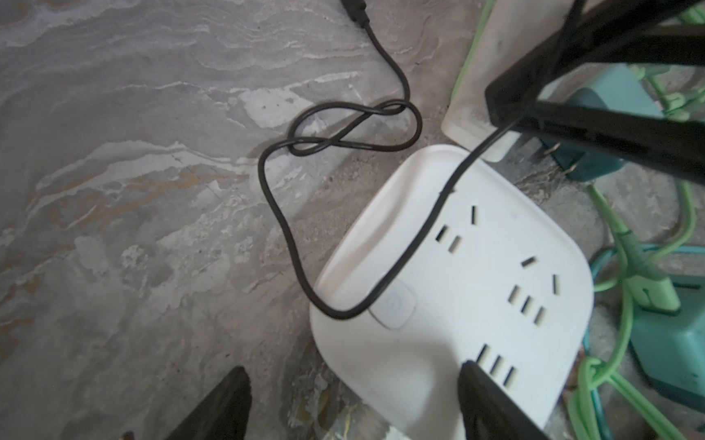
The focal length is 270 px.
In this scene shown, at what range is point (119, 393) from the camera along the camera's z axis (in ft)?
0.35

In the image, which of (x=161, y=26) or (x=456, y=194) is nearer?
(x=456, y=194)

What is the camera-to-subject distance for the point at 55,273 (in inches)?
4.31

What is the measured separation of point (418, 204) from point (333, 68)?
0.09m

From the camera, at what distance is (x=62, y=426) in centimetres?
10.1

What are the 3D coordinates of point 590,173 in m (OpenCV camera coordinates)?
(0.128, -0.023, 0.146)

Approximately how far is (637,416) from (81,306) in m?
0.26

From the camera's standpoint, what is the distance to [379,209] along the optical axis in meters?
0.10

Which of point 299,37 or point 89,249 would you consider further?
point 299,37

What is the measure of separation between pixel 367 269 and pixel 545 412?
0.08m

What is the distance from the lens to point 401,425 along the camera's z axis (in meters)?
0.09

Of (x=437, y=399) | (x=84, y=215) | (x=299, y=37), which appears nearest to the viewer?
(x=437, y=399)

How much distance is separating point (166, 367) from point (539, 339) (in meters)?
0.14

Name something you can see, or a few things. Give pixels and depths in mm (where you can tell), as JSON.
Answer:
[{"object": "beige plug", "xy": [477, 76]}, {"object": "white socket", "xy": [457, 276], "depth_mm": 101}]

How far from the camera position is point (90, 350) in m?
0.11

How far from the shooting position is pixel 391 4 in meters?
0.16

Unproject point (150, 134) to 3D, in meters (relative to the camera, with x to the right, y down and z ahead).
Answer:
(-0.091, -0.036, 0.124)

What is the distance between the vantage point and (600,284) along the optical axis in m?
0.14
